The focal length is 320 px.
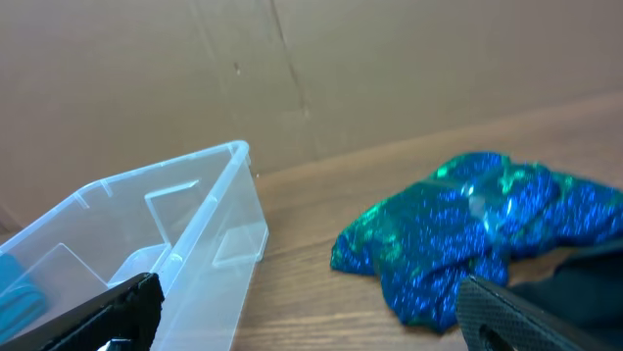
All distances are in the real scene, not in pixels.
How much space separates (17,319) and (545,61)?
81.2 cm

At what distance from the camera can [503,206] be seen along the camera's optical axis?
282 millimetres

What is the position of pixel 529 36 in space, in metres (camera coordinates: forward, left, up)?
(0.523, -0.361, 0.230)

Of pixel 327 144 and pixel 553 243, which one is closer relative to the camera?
pixel 553 243

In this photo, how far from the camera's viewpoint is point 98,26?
22.78 inches

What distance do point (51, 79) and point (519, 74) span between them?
35.14 inches

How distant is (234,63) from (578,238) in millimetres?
553

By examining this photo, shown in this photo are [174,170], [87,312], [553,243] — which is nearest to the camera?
[87,312]

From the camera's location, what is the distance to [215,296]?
0.293m

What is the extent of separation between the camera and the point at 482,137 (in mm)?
526

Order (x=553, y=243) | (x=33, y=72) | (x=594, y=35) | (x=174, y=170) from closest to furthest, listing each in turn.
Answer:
(x=553, y=243), (x=174, y=170), (x=594, y=35), (x=33, y=72)

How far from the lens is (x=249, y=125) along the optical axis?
63.8 centimetres

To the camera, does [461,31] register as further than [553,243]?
Yes

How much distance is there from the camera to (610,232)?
0.871ft

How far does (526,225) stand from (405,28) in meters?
0.394

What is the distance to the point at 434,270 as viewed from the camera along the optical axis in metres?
0.261

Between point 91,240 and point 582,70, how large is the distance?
0.824 meters

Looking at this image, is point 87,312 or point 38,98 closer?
point 87,312

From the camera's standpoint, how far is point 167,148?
2.222 feet

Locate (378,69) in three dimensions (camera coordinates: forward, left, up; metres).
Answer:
(0.568, -0.120, 0.190)

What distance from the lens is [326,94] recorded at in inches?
23.50

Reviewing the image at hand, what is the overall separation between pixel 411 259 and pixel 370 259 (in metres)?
0.054

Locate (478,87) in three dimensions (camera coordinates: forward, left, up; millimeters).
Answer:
(565, -298, 156)
